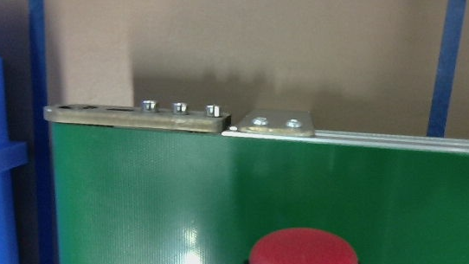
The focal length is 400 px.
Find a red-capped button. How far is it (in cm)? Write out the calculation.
Pixel: (305, 261)
Edge pixels: (249, 261), (357, 261)
Size in the image = 357 - 249 = 108 px
Actual size ≈ 3.8 cm
Depth = focal length · actual size / size in the image = 400 · 3.8 / 108 = 14.1 cm
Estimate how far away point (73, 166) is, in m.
0.18
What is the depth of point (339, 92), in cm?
23.5
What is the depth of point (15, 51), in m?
0.24
